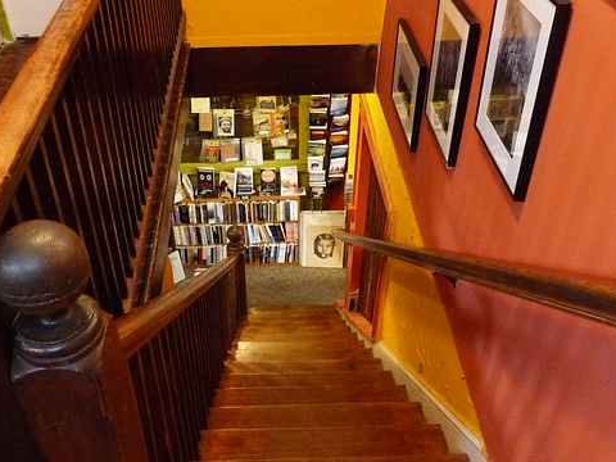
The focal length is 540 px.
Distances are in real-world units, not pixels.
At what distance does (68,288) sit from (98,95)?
3.48 feet

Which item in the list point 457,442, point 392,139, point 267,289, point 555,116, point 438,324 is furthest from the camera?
point 267,289

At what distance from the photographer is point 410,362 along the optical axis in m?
3.11

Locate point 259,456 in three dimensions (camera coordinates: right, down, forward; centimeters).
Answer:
(-19, 87, 207)

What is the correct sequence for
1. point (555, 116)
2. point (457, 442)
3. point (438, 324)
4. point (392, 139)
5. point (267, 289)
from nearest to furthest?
point (555, 116), point (457, 442), point (438, 324), point (392, 139), point (267, 289)

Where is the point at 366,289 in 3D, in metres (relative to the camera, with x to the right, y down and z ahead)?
(0.51, 0.51, 4.75)

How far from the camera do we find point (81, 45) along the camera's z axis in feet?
4.62

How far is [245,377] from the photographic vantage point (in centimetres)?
296

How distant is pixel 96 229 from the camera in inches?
60.1

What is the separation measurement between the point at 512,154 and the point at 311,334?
3076 millimetres

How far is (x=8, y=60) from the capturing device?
238cm

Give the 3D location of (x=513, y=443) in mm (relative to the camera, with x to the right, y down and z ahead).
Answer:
(629, 651, 1682)

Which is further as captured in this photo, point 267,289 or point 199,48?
point 267,289

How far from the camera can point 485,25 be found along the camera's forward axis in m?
1.84

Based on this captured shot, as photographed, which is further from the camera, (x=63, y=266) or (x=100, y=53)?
(x=100, y=53)

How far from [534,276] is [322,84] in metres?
2.86

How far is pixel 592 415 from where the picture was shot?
1222mm

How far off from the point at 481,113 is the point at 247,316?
3584 mm

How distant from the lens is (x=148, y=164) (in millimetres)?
2246

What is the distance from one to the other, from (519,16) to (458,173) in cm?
72

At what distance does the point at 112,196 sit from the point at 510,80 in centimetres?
126

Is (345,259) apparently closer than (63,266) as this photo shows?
No

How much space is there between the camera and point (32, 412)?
794mm
